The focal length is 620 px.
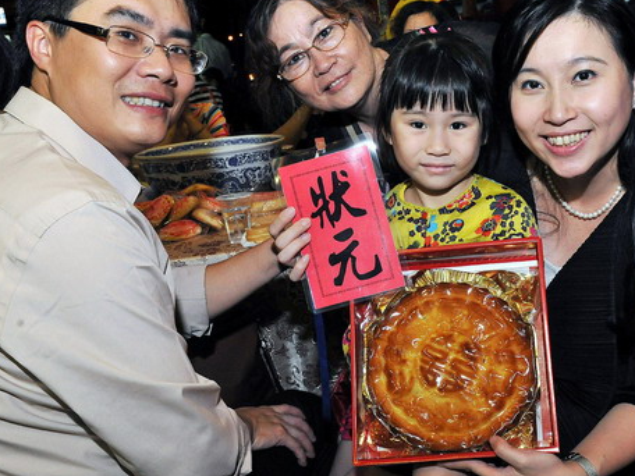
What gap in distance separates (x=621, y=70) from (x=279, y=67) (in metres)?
1.36

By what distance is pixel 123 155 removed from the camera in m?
1.86

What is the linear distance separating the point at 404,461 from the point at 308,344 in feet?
4.70

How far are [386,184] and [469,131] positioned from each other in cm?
50

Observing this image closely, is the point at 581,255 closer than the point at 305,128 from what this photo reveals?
Yes

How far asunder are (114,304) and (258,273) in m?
0.89

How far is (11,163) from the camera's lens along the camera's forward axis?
4.88 feet

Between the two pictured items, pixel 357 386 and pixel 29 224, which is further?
pixel 357 386

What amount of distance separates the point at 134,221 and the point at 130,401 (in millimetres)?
404

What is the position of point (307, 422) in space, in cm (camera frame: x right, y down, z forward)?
(-4, 66, 222)

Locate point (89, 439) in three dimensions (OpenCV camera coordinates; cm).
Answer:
(-54, 48, 152)

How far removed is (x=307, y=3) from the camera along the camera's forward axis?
245 centimetres

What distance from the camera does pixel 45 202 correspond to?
4.38ft

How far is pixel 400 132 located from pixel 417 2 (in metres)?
2.66

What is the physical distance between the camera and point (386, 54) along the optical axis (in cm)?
276

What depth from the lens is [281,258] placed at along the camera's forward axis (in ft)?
5.90

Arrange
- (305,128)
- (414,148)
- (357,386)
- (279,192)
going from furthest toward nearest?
(305,128) → (279,192) → (414,148) → (357,386)

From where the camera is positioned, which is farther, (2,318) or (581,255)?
(581,255)

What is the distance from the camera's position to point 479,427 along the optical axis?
1.55 meters

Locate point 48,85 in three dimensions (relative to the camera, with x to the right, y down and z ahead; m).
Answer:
(-0.74, -0.42, 1.76)

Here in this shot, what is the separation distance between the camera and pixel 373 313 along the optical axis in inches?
69.2

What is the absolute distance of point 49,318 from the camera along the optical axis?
133cm

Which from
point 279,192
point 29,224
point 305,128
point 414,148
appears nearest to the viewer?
point 29,224
